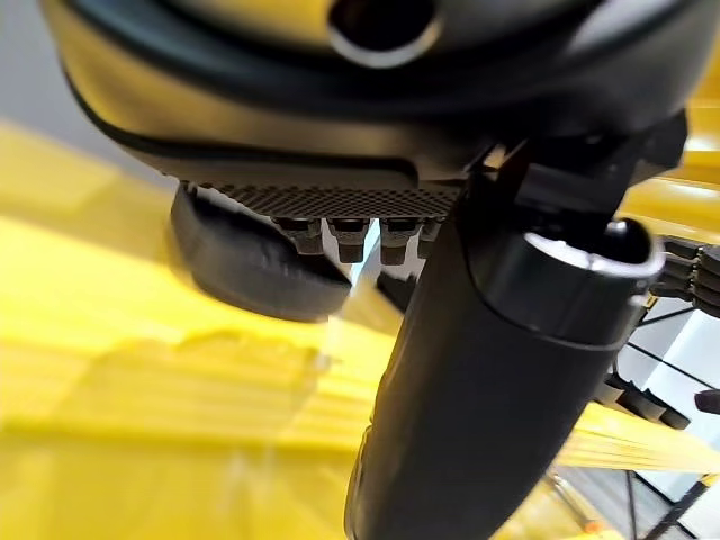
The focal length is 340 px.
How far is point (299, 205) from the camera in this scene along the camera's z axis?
0.098m

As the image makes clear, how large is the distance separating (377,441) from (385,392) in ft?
0.045

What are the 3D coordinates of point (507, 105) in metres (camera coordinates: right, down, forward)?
(0.019, -0.026, 0.051)

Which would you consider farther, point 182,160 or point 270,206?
point 270,206

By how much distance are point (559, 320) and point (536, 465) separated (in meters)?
0.033

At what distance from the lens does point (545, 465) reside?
0.231 ft

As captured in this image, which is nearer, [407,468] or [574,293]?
[574,293]

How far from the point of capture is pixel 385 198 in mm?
87

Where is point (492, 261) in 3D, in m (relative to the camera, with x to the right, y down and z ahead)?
(0.020, -0.004, 0.061)

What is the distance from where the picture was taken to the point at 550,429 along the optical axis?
68mm

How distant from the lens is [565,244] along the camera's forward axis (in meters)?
0.056

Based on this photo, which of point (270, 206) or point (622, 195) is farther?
point (270, 206)

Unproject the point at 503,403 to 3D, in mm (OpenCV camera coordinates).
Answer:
(25, 24, 68)

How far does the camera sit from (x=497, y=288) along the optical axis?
0.061 metres

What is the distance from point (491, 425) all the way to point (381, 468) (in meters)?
0.034

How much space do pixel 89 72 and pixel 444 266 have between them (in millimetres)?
67

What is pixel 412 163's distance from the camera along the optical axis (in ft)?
0.211

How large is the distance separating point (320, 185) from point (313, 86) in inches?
0.92

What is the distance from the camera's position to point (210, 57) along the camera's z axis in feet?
0.159

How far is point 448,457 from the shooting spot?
7.6 centimetres
